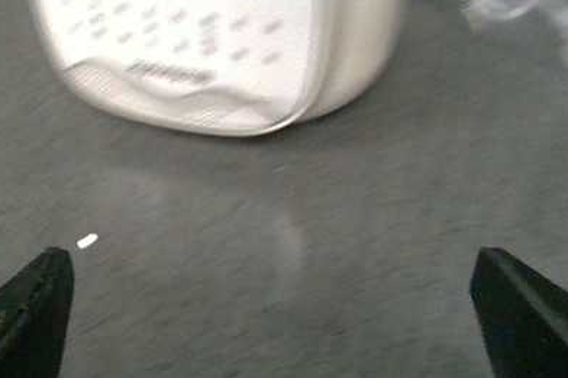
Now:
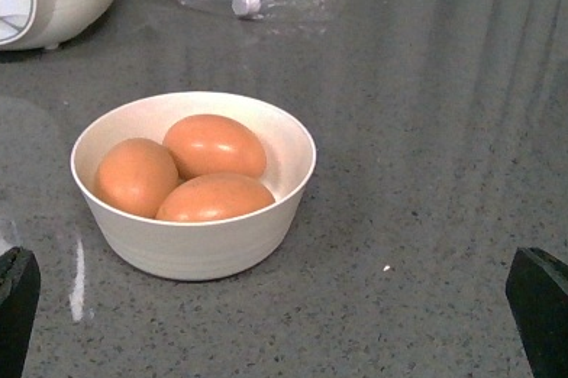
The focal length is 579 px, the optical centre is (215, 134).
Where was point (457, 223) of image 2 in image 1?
out of view
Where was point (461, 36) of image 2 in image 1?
out of view
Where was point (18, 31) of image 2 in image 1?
[278, 119]
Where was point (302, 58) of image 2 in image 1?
out of view
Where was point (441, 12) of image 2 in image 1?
out of view
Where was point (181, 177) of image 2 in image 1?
out of view
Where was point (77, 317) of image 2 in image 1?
out of view
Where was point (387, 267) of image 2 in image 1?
out of view
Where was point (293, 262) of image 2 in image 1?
out of view
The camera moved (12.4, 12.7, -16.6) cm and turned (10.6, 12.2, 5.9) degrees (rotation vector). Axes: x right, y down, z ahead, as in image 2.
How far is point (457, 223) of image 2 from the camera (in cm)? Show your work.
Same point in image 1: out of view, so can't triangulate
Depth ≈ 29.9 cm
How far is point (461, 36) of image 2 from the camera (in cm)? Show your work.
Same point in image 1: out of view, so can't triangulate
Depth ≈ 52.9 cm
